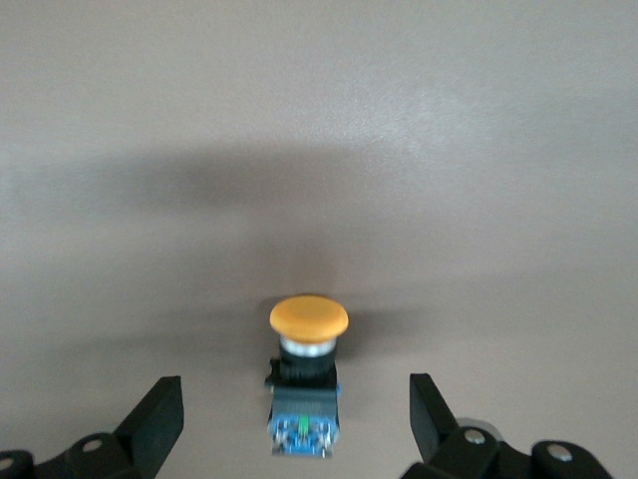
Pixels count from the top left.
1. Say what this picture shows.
A push button with a yellow-orange cap and a blue and black base sits on a plain grey surface, with black gripper fingers at the lower edges.
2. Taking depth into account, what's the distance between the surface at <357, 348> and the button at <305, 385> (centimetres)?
Approximately 3.9 cm
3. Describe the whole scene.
A plain, light grey surface fills the view, with soft shadows and a faint glossy patch. Near the bottom centre is a yellow-orange push button with a black body and a blue contact block. Two black gripper fingers reach in from the lower left and lower right.
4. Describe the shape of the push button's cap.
The cap is round and gently domed, like a mushroom top.
